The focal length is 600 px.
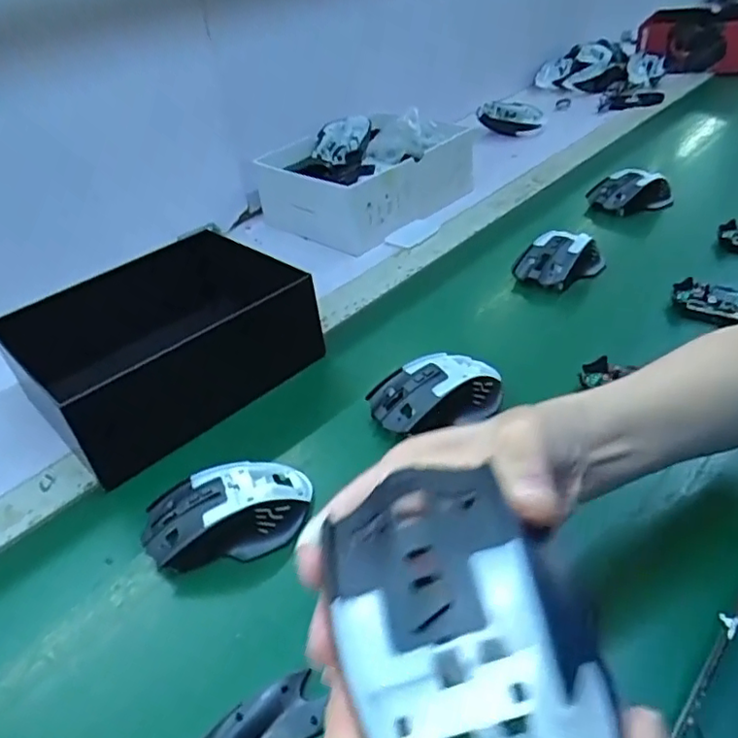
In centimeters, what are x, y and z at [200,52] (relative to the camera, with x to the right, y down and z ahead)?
(-21.9, -41.1, 77.6)

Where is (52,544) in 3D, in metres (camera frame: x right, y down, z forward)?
(-0.228, 0.127, 0.433)

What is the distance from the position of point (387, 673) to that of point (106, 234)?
804 mm

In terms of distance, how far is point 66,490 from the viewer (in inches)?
18.56

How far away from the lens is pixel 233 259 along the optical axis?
580 mm

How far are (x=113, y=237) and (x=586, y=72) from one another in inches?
37.15

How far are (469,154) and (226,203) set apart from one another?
355 millimetres

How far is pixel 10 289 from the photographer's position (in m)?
0.76

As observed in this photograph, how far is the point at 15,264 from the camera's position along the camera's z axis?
762 millimetres

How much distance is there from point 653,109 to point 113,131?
875 millimetres

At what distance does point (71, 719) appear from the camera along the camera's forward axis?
351mm

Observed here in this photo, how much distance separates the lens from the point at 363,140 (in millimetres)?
859

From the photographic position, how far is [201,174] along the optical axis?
0.83m

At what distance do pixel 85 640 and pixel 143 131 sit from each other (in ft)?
2.13

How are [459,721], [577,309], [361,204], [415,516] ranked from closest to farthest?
[459,721] → [415,516] → [577,309] → [361,204]

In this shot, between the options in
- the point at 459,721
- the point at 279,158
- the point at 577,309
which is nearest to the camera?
the point at 459,721

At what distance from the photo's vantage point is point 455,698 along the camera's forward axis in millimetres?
142

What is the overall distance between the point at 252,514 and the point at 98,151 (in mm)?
612

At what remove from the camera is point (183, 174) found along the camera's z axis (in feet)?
2.70

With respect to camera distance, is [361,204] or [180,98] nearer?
[361,204]

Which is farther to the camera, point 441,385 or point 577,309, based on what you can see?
point 577,309

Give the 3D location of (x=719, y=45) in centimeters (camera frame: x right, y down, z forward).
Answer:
(65.8, -60.9, 112.3)

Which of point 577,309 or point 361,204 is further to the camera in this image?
point 361,204
